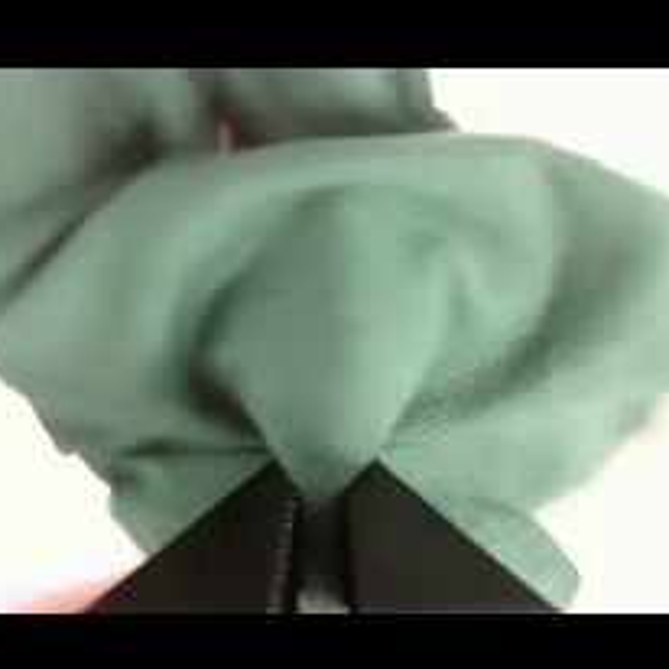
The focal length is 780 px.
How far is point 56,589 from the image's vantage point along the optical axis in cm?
34.0

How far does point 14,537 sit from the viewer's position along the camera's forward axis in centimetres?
32.3

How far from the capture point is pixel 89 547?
1.091ft

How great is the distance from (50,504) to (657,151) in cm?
27.2

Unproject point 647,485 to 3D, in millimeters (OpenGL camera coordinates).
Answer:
(147, -71, -367)

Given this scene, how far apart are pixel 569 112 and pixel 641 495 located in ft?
0.631

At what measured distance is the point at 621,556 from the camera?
0.390 m

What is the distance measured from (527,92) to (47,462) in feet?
0.746

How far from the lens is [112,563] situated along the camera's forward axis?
0.339 metres

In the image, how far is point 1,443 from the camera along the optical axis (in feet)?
0.982

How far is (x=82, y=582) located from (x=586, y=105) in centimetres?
28.3

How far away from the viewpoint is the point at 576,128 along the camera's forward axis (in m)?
0.275

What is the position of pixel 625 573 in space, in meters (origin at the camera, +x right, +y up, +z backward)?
(0.148, -0.121, -0.397)

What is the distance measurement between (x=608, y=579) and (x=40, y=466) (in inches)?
11.06

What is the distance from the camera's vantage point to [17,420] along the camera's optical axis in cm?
29.6

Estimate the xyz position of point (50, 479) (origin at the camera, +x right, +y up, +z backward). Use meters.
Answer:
(-0.115, -0.059, -0.312)

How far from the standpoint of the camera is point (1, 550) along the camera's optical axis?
1.066 ft

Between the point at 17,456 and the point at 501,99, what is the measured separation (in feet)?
0.737
